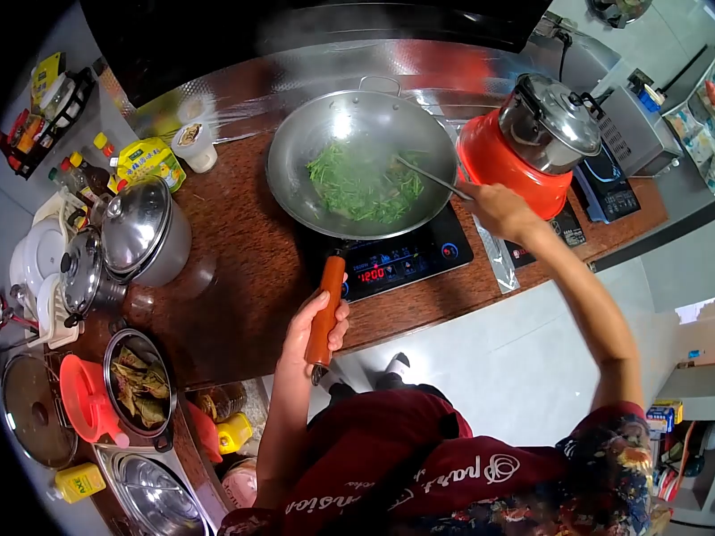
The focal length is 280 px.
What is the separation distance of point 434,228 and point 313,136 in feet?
1.079

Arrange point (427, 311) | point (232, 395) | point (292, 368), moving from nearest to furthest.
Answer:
point (292, 368), point (427, 311), point (232, 395)

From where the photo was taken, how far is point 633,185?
0.651 meters

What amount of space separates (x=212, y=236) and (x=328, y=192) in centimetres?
28.3

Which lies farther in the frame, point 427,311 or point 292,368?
point 427,311

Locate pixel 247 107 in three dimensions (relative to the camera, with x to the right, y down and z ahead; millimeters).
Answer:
(-282, -391, 555)

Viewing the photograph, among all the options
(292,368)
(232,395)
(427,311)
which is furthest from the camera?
(232,395)

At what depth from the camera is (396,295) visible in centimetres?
54.4

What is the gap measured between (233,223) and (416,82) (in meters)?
0.741

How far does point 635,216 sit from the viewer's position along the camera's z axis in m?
0.656

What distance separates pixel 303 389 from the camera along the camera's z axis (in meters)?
0.340

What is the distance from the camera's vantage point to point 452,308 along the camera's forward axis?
0.539 meters

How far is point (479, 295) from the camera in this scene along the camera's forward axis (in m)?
0.552

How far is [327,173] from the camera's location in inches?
21.17

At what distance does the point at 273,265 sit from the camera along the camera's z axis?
0.546m

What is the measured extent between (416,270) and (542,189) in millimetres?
433

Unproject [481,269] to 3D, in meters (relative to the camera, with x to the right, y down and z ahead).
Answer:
(0.273, 0.002, 0.567)

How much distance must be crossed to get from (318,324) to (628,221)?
1.154 m

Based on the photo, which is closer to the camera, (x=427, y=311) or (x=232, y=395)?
(x=427, y=311)

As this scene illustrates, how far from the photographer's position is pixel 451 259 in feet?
1.722

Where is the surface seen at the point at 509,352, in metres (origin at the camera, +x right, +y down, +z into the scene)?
(0.836, 0.476, 1.317)

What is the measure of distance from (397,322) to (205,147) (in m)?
0.610
